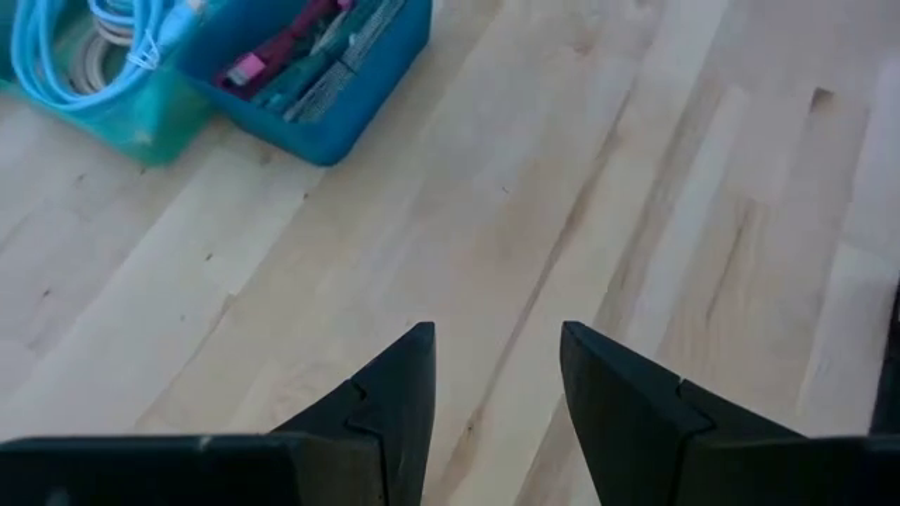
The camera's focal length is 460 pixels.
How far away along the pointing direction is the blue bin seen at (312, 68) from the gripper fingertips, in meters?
Along where the gripper points, the separation between its tips and the blue bin seen at (312, 68) is 0.307m.
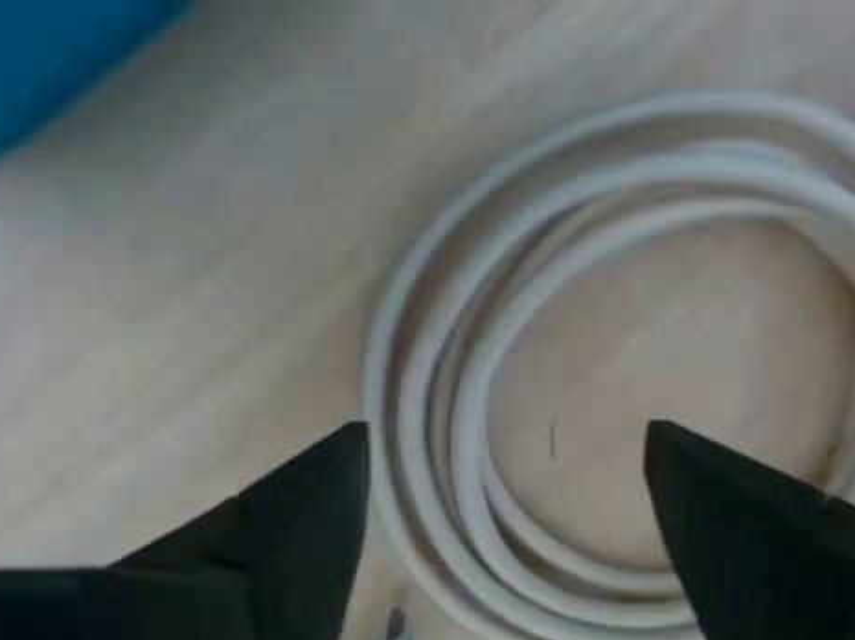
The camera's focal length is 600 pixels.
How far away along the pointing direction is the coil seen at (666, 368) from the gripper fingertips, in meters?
Along where the gripper points, the separation between its tips and the coil seen at (666, 368) is 0.043m.
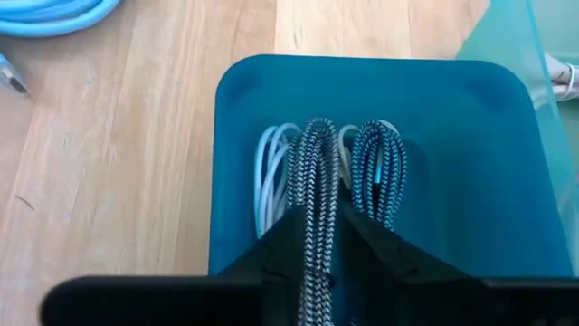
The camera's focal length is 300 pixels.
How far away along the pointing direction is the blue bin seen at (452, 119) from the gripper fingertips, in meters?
Along where the gripper points, the separation between its tips and the blue bin seen at (452, 119) is 0.056m.
